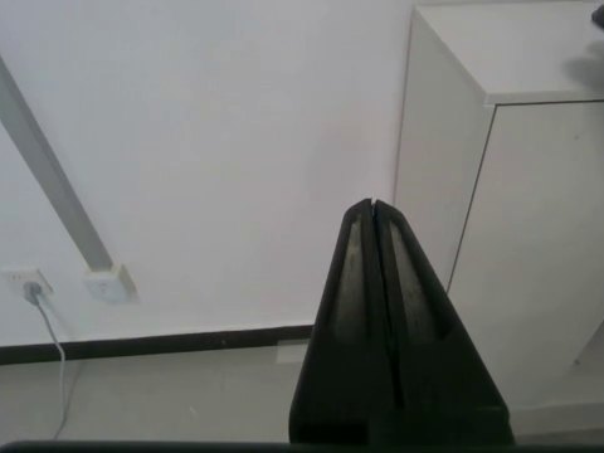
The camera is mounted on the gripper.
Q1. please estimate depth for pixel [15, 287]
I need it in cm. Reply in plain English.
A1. Looks like 98.6 cm.

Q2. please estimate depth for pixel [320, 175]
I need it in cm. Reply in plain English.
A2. Looks like 78.2 cm.

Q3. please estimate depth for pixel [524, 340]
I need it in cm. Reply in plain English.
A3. Looks like 63.4 cm.

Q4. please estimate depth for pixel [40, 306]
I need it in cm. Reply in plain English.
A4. Looks like 102.9 cm.

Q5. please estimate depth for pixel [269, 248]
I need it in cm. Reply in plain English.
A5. Looks like 91.0 cm.

